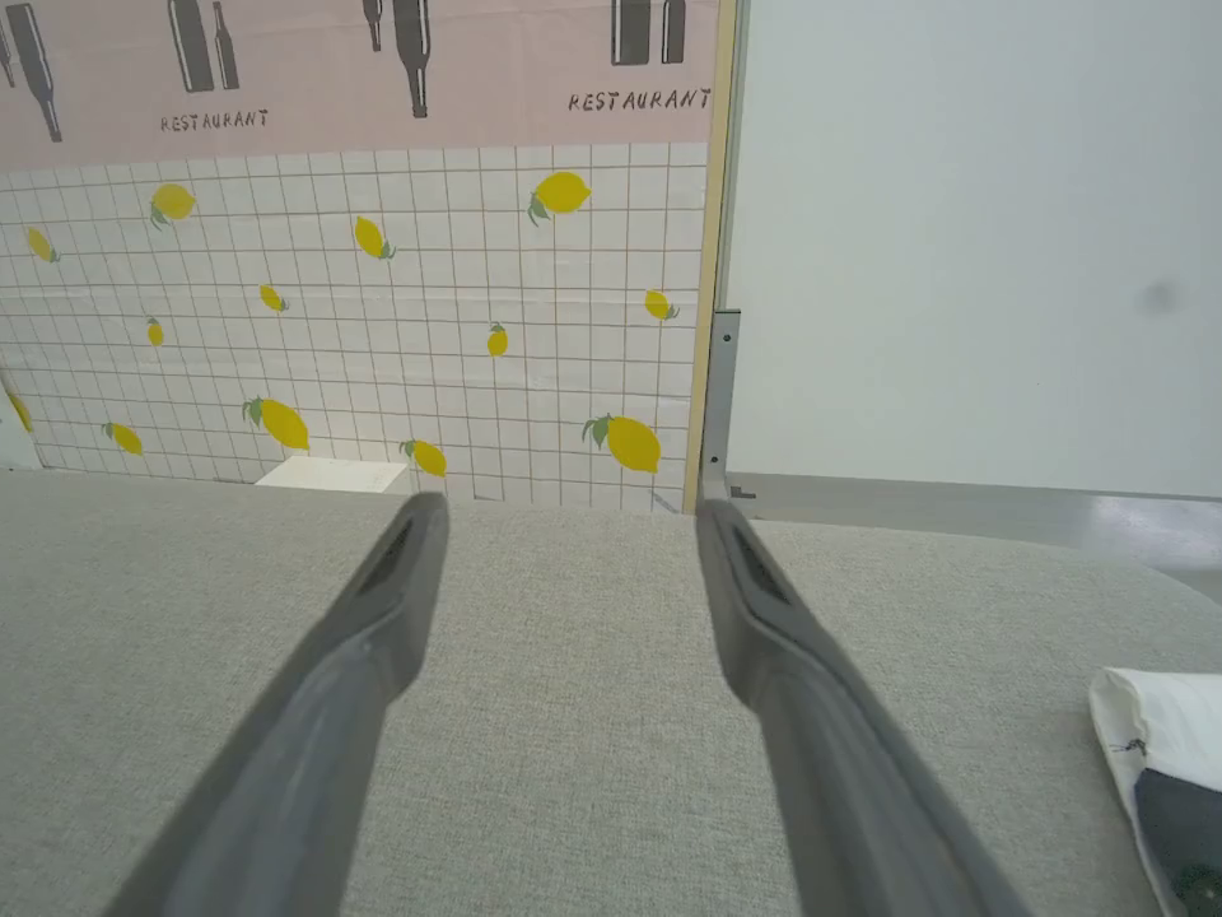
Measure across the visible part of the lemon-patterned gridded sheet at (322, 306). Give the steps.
Real size ≈ 47.4 cm
Endpoints: (322, 153), (322, 455)
Size in the image = 455 - 153 = 302 px
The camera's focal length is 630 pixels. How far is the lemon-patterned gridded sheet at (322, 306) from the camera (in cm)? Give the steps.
Depth = focal length · real size / size in the image = 630 · 47.4 / 302 = 98.9 cm
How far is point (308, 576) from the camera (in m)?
0.380
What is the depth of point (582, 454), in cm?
98.0
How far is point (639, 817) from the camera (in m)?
0.233
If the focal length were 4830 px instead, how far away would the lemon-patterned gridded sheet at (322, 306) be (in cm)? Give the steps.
Depth = focal length · real size / size in the image = 4830 · 47.4 / 302 = 758.1 cm
